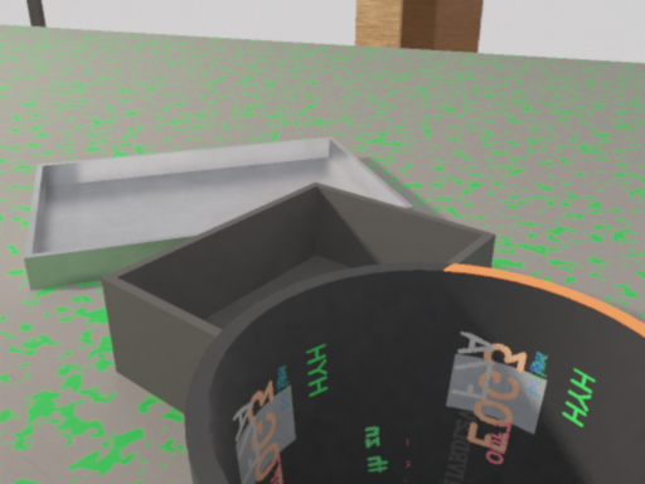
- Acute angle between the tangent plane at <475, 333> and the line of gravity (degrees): 4
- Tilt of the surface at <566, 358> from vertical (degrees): 4
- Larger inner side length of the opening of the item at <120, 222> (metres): 0.202
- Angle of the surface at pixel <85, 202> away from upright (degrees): 90
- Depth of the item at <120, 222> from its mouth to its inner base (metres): 0.015
